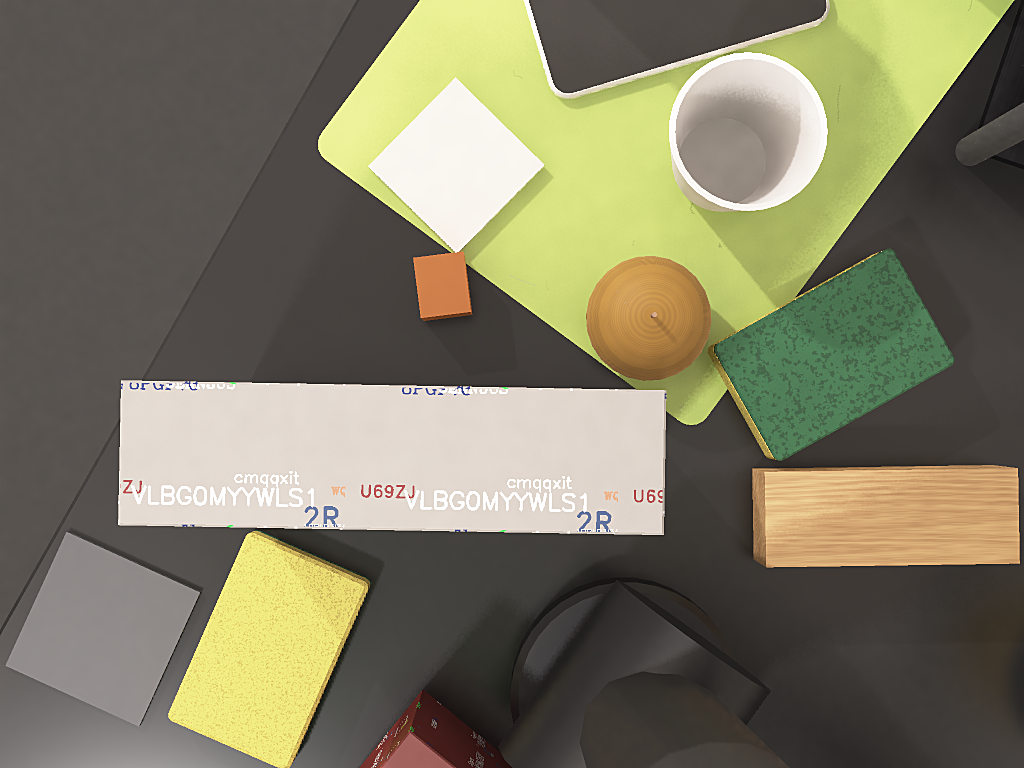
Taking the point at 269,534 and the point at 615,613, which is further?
the point at 269,534

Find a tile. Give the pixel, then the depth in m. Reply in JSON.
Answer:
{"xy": [103, 628], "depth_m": 0.959}

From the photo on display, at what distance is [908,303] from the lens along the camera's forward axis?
3.043 ft

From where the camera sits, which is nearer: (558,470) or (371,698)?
(558,470)

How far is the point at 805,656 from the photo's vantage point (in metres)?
0.964

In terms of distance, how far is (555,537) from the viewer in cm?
96.5

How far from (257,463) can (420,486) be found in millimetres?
59

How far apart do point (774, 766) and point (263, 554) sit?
0.332 meters

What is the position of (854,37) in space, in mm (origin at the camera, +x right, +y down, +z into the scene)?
(182, -184, 966)

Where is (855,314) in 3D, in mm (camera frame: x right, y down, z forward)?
(175, -36, 927)

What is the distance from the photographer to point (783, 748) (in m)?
0.963

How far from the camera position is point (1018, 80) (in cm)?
95.7

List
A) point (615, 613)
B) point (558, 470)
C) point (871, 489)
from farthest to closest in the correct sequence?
point (871, 489) → point (615, 613) → point (558, 470)

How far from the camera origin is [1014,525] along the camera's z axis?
917mm

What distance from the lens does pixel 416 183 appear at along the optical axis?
958mm

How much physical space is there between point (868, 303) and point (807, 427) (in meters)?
0.071

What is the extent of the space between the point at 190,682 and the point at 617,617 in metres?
0.238

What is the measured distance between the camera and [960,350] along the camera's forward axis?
3.168 ft

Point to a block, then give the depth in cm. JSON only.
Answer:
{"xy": [886, 516], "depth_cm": 91.7}
